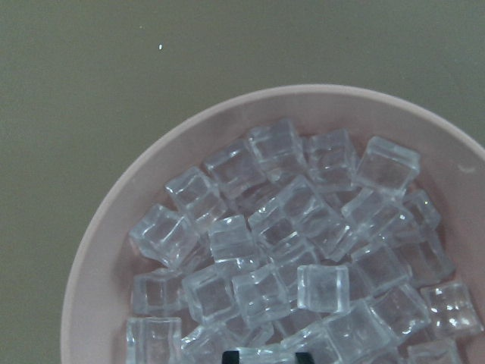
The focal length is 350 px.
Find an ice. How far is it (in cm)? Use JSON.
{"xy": [154, 341], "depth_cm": 17.1}
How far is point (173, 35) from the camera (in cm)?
24.3
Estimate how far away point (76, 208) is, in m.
0.237
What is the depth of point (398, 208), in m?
0.165
